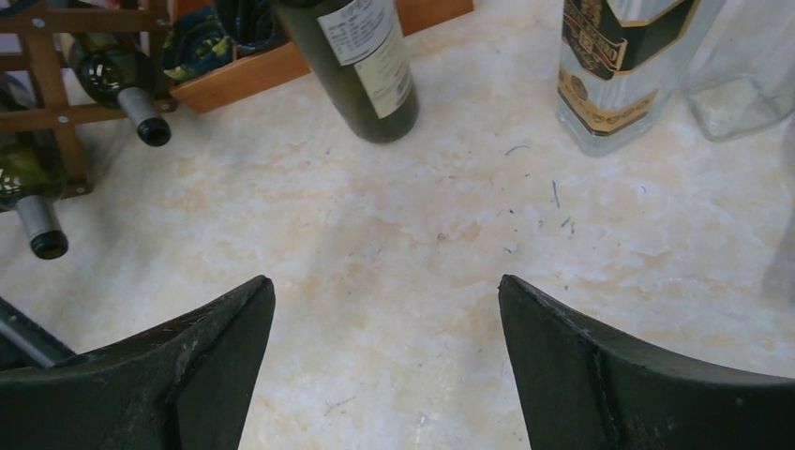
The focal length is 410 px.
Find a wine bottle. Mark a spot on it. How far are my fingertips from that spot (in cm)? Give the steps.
Where the fingertips would meet: pixel (386, 283), depth ≈ 14.9 cm
Wine bottle: pixel (112, 66), depth ≈ 41.7 cm
Ahead = object depth - fingertip depth = 41.7 - 14.9 = 26.8 cm
Right of the fingertips ≈ -29.3 cm
Down from the fingertips ≈ -18.9 cm
Total distance = sqrt(ahead^2 + right^2 + down^2) = sqrt(26.8^2 + (-29.3)^2 + (-18.9)^2) = 44.0 cm
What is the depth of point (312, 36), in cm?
24.3
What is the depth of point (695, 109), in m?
0.325
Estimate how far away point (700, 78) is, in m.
0.331
